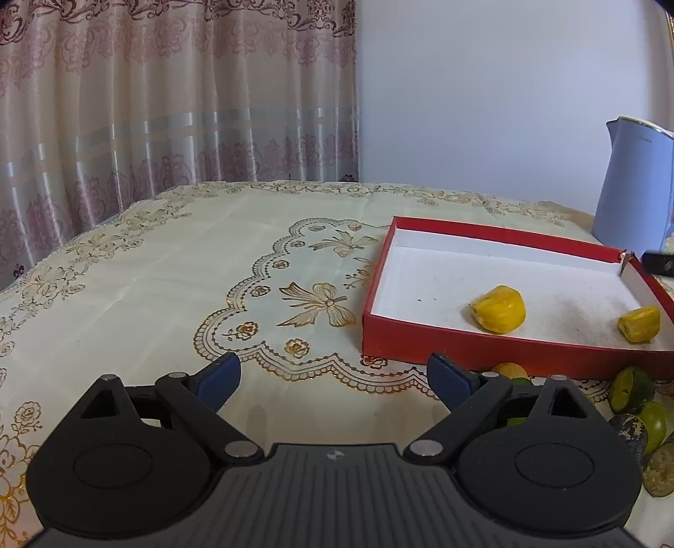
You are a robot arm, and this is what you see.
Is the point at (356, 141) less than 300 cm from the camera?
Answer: Yes
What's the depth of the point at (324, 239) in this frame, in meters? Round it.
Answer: About 0.37 m
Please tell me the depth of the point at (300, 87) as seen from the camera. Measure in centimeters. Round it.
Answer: About 100 cm
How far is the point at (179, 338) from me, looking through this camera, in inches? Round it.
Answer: About 8 in
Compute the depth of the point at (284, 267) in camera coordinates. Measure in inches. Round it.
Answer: About 12 in
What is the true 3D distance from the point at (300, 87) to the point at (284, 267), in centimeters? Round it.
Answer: About 98 cm
